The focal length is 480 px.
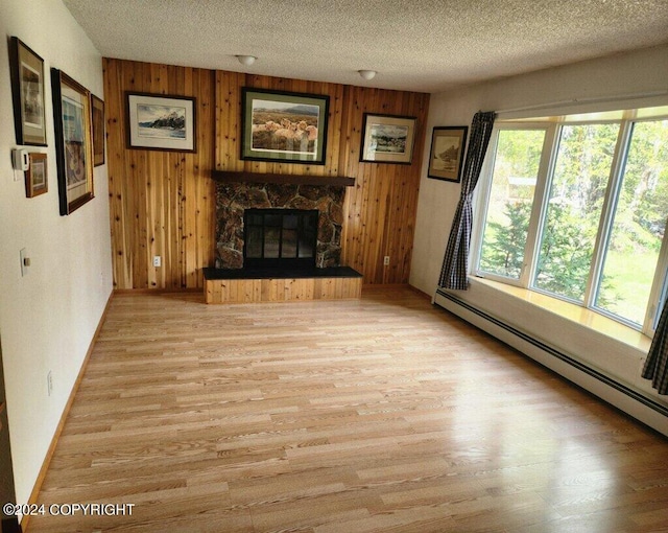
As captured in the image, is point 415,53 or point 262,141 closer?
point 415,53

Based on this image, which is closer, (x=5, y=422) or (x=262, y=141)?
(x=5, y=422)

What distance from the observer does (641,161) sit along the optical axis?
11.4 feet

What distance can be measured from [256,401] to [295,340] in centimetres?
110

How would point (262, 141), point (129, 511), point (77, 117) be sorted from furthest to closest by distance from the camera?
1. point (262, 141)
2. point (77, 117)
3. point (129, 511)

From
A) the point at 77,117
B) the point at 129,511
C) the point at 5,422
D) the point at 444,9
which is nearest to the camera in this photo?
the point at 5,422

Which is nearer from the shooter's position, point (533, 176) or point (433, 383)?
point (433, 383)

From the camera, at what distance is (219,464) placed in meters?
2.44

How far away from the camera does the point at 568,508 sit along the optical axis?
7.54 ft

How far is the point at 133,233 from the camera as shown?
500 cm

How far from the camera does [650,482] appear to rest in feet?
8.29

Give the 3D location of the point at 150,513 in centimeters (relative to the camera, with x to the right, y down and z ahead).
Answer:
(-80, 108, 208)

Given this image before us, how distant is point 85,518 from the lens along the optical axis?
6.68ft

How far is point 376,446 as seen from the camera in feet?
8.82

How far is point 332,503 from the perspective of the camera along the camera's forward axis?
2.23 m

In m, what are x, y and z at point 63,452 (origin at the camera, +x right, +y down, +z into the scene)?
(-1.39, 0.95, 2.45)

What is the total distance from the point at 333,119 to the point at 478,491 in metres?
4.15

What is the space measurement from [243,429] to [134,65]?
374 cm

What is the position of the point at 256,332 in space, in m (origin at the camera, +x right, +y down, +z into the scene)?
(-0.69, 0.59, 4.25)

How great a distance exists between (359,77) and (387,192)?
1483 millimetres

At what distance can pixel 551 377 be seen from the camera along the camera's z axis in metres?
3.73

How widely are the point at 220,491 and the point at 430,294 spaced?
3823 millimetres

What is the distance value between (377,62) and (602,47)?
5.46ft
